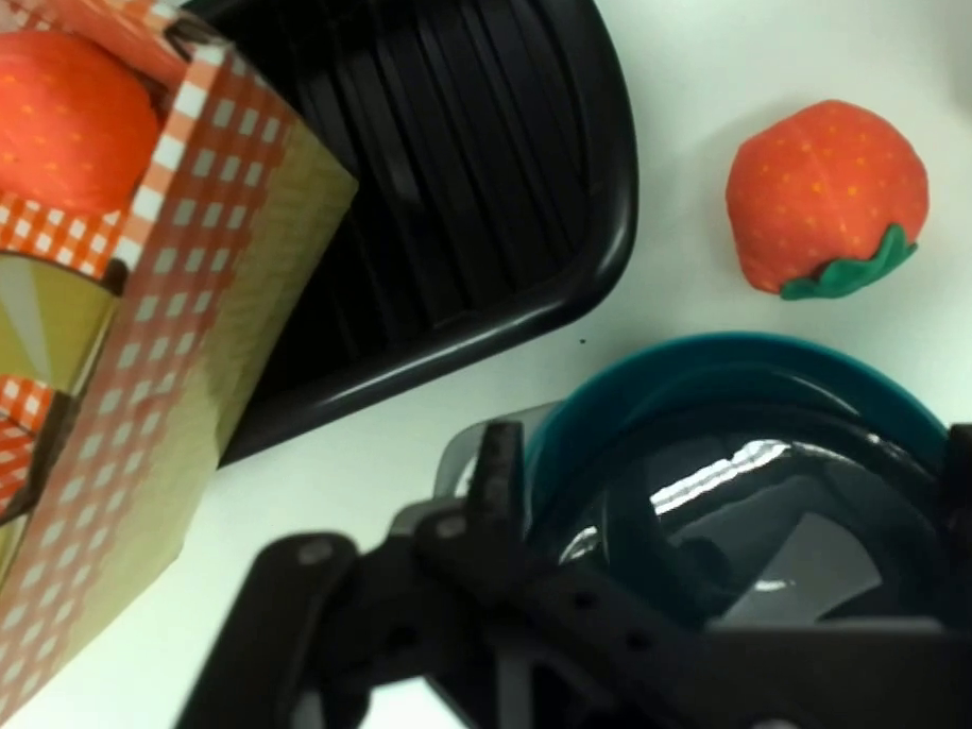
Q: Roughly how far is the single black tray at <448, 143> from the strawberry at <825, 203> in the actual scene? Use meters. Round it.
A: About 0.14 m, straight-line.
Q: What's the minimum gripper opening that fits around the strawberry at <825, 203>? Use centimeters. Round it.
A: It's about 5 cm across.
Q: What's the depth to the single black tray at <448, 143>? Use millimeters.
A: 274 mm, roughly.
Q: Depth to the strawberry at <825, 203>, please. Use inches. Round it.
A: The strawberry at <825, 203> sits about 8 in away.
